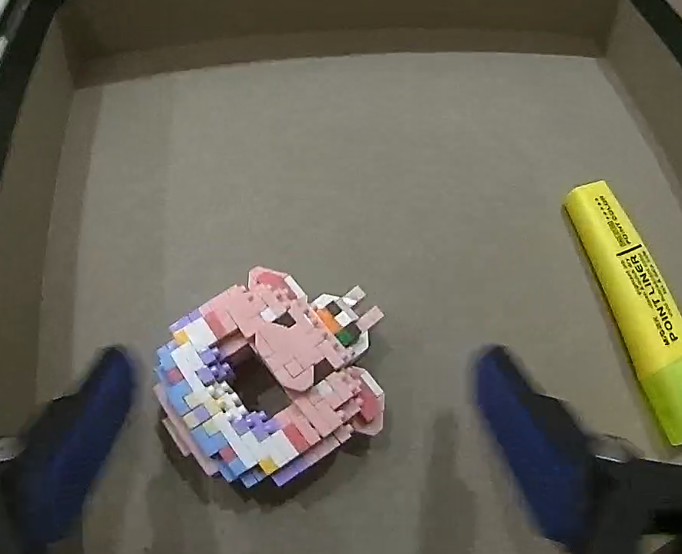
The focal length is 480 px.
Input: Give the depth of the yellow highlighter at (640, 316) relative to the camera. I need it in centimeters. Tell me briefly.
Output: 14.1 centimetres from the camera.
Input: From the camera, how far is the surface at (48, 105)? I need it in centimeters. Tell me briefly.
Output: Somewhere near 15.0 centimetres.
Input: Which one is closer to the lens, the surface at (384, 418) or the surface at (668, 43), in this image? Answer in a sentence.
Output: It's the surface at (384, 418).
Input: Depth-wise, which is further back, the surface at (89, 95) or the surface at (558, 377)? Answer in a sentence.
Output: My answer is the surface at (89, 95).
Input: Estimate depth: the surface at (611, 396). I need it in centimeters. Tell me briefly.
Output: About 14.6 centimetres.
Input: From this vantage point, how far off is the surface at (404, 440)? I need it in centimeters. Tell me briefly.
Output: Maybe 13.6 centimetres.
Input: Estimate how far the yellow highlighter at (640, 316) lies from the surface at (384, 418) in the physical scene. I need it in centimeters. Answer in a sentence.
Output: It's about 9.4 centimetres.
